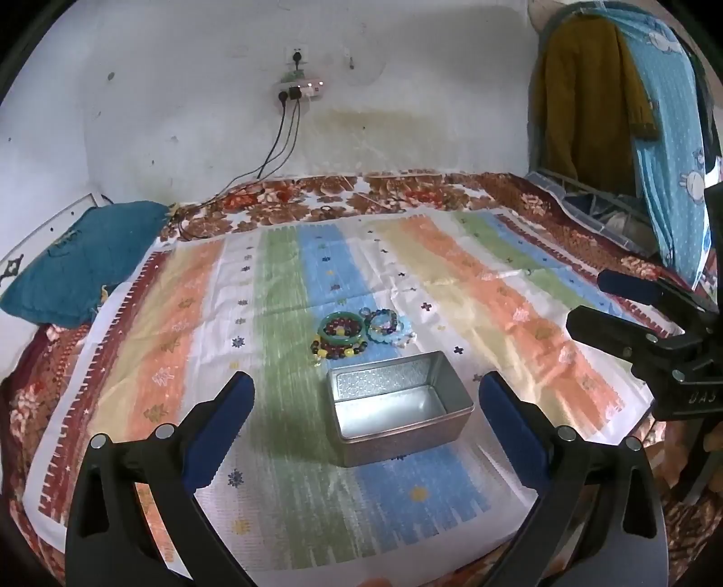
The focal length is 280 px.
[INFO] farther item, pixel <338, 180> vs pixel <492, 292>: pixel <338, 180>
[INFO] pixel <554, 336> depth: 425 mm
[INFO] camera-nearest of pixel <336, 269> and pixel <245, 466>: pixel <245, 466>
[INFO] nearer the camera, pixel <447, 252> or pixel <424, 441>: pixel <424, 441>
